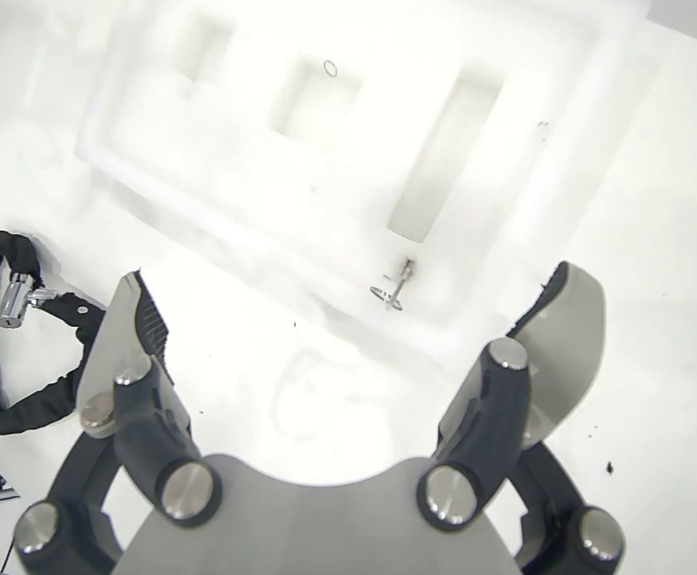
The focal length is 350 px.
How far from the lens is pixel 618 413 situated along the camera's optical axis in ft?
0.71

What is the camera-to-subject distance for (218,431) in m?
0.29

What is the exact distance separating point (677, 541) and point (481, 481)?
0.27 meters

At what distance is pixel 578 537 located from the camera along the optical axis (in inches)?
2.70

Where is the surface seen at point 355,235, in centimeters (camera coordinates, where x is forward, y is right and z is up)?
(20.7, 0.3, 3.1)

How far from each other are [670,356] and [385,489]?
233 mm

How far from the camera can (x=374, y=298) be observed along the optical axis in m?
0.21

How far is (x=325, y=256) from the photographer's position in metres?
0.21

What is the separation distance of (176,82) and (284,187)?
111 millimetres

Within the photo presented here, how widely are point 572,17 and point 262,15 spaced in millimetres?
178

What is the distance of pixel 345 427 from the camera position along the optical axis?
0.26 meters

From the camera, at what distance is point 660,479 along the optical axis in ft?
0.71

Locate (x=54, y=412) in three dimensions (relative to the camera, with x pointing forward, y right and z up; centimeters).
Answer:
(30.9, -27.2, -11.6)

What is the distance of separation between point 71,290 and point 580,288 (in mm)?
384

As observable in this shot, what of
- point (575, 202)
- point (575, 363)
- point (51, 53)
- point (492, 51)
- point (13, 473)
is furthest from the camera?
point (13, 473)

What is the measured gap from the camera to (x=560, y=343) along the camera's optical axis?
0.273ft

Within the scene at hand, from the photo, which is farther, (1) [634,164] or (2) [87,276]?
(2) [87,276]

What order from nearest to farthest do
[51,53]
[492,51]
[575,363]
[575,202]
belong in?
1. [575,363]
2. [492,51]
3. [575,202]
4. [51,53]

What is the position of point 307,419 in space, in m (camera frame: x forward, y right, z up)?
(0.268, -0.032, -0.098)

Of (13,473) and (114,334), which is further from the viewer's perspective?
(13,473)

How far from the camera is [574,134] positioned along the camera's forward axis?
6.71 inches

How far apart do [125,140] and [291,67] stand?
0.432ft

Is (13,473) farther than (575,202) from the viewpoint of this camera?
Yes
